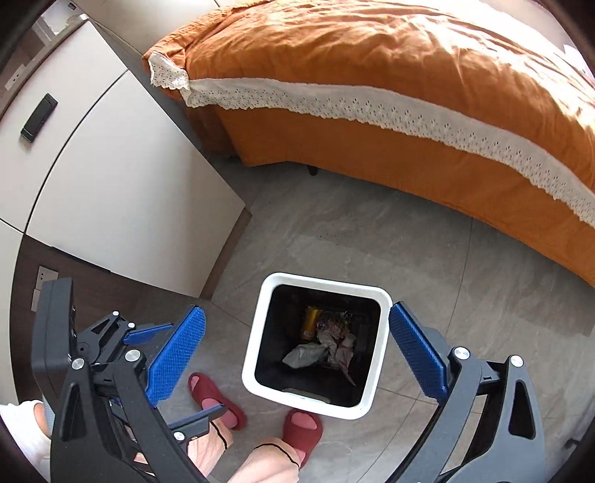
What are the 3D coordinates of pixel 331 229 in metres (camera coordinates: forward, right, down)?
(0.694, 0.106, -0.046)

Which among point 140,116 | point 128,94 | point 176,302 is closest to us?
point 128,94

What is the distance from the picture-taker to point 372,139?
1.366 ft

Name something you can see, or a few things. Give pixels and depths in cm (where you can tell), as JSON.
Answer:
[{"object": "white cabinet", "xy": [93, 167]}, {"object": "orange bed", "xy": [372, 74], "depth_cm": 27.3}]

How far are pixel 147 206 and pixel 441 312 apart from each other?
77.2cm

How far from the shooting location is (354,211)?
694 millimetres

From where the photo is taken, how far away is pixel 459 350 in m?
0.063

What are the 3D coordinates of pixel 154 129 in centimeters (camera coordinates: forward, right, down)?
(33.9, -27.8, -22.3)

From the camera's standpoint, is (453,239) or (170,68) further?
(453,239)

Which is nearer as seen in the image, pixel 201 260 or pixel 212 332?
pixel 201 260

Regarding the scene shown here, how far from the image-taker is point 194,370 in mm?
640

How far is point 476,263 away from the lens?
53.1 centimetres

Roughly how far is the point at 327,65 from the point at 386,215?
480mm

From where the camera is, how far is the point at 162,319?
0.725m

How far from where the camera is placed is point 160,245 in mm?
458

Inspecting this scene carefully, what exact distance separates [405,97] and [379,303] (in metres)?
0.329

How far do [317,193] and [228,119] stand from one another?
37.5 centimetres

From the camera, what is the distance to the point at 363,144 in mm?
444
